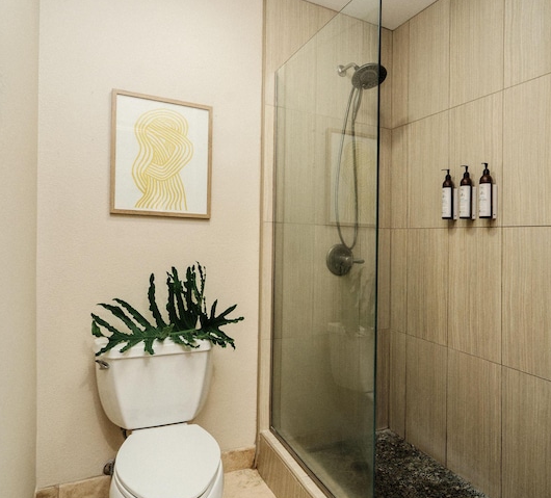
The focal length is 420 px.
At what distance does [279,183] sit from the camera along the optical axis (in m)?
2.18

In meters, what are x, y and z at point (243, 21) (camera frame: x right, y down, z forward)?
(-0.16, -1.17, 2.15)

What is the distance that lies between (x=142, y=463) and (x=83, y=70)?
160cm

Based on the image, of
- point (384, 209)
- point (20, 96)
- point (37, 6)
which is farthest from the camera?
point (384, 209)

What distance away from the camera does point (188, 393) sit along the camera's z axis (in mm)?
1806

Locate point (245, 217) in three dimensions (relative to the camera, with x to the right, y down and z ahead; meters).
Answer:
(-0.15, -0.16, 2.18)

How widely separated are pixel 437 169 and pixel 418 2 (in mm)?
954

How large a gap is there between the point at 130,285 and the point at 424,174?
1683 mm

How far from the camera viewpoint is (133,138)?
1.92 meters

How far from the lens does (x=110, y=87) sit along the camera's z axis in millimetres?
1890

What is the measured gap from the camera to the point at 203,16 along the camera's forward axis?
2.06m

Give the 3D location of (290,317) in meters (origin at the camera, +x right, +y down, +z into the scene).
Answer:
(0.08, 0.33, 2.05)

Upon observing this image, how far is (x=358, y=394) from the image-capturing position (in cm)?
149

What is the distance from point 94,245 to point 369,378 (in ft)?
4.25

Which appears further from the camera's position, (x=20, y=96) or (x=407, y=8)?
(x=407, y=8)

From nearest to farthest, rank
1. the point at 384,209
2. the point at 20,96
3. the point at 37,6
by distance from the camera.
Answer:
the point at 20,96, the point at 37,6, the point at 384,209

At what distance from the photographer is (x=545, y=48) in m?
1.70

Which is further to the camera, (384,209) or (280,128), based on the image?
(384,209)

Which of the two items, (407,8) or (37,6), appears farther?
(407,8)

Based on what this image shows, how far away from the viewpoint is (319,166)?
1.75 meters

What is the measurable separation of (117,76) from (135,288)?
96 cm

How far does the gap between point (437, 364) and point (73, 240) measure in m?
1.92

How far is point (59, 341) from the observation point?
1830 mm
